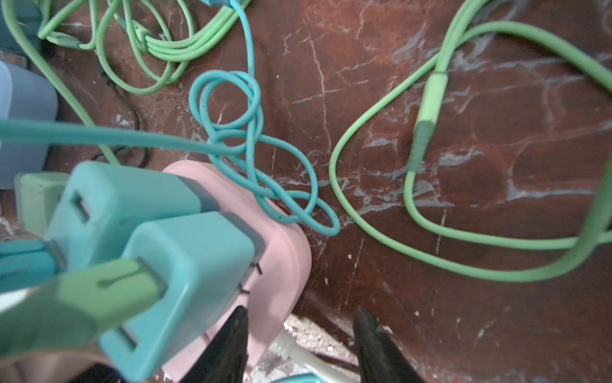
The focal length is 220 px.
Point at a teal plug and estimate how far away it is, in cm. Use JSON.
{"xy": [196, 250], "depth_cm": 6.4}
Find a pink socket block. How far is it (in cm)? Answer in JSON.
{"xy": [275, 288], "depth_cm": 9.8}
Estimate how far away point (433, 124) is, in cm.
9.6
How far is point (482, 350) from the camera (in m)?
0.100
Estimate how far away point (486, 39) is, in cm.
10.3
